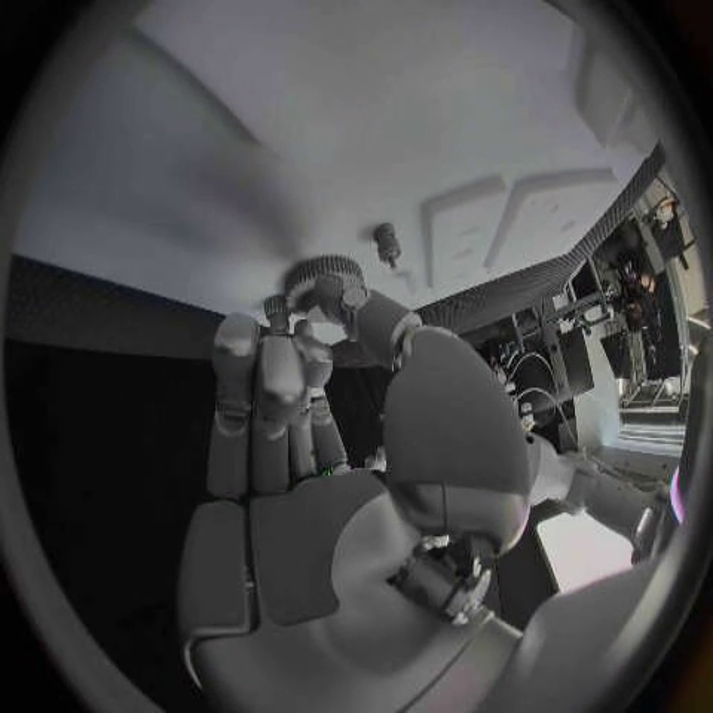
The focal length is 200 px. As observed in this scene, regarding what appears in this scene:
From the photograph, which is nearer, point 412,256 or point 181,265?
point 181,265

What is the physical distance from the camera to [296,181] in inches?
2.79

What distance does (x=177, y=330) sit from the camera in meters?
0.142

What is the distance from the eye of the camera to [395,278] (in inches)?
6.77

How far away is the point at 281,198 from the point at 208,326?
133 mm

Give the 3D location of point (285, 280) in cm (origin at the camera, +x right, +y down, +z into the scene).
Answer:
(-4.6, -4.3, 13.4)

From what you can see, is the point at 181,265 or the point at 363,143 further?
the point at 181,265

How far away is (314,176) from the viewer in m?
0.071

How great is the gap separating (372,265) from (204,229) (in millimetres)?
112

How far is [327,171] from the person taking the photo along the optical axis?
0.070m

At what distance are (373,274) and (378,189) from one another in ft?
0.243

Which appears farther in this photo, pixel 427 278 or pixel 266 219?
pixel 427 278

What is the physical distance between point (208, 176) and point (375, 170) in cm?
6.9

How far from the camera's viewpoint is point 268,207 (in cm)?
7.8

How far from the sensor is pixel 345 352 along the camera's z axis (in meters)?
0.399

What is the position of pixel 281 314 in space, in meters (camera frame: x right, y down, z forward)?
(-0.053, -0.025, 0.147)

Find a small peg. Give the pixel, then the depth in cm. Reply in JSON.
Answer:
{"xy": [388, 239], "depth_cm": 10.6}

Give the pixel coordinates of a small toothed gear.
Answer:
[324,281]

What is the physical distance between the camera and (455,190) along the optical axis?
3.44 inches
